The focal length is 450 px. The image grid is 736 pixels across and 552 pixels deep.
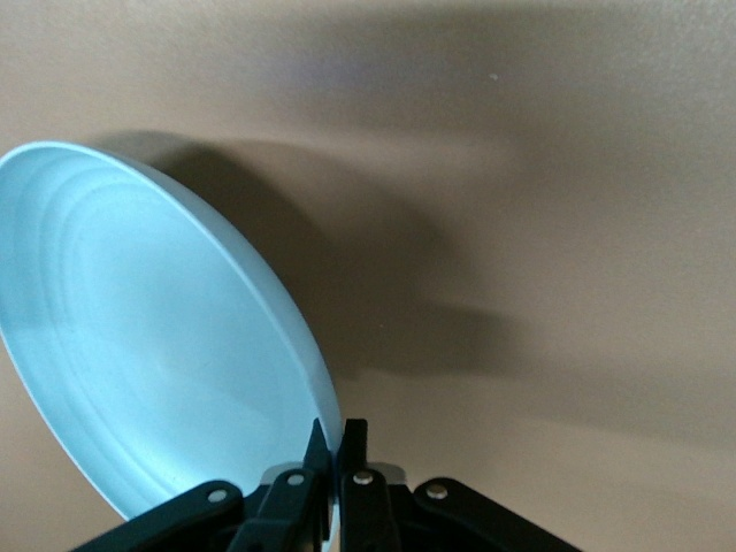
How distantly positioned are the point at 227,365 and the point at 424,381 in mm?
87

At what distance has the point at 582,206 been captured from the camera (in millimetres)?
145

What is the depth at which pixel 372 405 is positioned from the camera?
0.219 m

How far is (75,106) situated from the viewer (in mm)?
194

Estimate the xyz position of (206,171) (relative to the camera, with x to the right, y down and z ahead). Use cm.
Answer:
(-7.0, -4.5, 18.8)

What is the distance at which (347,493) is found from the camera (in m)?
0.109

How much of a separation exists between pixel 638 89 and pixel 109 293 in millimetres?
217

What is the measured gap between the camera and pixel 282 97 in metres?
0.162

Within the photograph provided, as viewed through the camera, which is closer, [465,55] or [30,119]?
[465,55]

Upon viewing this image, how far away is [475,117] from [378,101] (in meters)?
0.033

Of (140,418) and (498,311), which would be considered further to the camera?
(140,418)

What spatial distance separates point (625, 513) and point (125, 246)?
0.813 ft

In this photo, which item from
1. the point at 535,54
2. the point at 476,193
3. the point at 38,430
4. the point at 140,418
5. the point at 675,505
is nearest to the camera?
the point at 535,54

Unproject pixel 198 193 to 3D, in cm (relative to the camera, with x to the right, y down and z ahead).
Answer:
(-7.5, -3.7, 19.4)

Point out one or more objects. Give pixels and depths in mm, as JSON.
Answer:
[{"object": "blue plate", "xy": [151, 345], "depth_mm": 205}]

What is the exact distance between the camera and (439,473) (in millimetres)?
226

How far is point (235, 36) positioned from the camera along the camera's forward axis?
157mm

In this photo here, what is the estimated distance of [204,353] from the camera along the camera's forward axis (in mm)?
194
